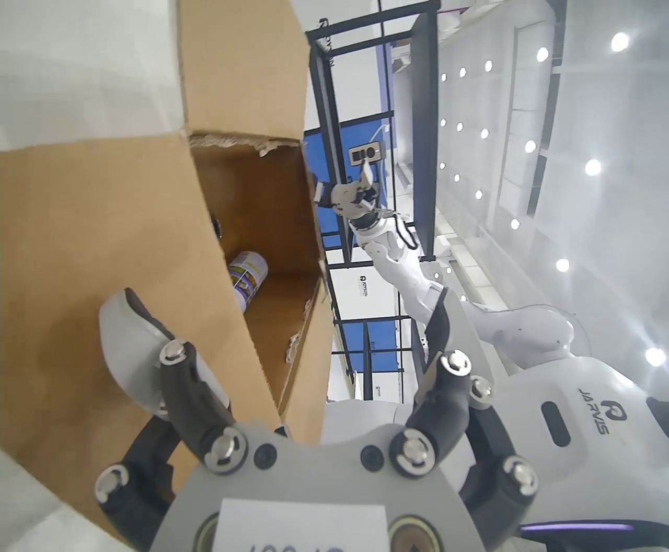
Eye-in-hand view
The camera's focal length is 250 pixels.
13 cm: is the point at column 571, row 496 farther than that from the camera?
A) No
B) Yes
B
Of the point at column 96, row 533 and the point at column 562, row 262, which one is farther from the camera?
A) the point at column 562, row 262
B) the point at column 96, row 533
A
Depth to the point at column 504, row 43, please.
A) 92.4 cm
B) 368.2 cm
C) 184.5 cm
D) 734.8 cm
B
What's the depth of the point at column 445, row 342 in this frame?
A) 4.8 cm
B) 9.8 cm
B
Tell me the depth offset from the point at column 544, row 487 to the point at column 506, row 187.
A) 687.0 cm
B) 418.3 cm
B
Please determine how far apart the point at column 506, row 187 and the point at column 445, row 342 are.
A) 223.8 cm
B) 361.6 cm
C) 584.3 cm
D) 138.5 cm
C
